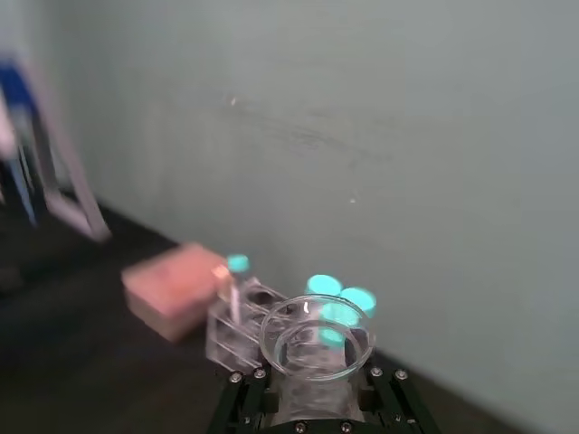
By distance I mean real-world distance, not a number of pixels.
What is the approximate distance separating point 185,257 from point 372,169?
0.373 metres

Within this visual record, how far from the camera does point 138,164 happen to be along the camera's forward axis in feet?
3.511

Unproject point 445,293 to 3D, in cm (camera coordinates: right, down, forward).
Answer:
(29.2, 14.1, 66.0)

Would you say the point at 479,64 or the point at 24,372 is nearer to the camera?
the point at 24,372

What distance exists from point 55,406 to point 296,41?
651 millimetres

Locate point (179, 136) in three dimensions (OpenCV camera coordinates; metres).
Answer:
(-0.285, -0.211, 0.928)

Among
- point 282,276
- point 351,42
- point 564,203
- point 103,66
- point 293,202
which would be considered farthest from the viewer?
point 103,66

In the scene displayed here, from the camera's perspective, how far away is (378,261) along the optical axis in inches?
28.25

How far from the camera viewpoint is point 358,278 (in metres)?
0.759

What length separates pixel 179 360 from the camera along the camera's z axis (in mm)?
398

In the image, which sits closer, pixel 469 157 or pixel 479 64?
pixel 479 64

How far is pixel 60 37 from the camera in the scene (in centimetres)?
108.5

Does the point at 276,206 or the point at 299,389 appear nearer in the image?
the point at 299,389

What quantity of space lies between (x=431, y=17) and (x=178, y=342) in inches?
22.76

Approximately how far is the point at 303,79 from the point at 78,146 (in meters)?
0.950

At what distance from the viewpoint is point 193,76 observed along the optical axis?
32.80 inches

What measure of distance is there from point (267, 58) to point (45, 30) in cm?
87.3

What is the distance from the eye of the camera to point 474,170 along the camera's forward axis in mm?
567

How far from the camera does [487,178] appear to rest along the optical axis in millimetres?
561

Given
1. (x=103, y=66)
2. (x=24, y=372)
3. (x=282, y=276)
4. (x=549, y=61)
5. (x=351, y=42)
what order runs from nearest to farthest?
(x=24, y=372) < (x=549, y=61) < (x=351, y=42) < (x=282, y=276) < (x=103, y=66)

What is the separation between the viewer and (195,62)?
816 millimetres

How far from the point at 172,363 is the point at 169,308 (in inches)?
2.37

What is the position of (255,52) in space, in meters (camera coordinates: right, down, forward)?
(-0.067, -0.335, 0.719)
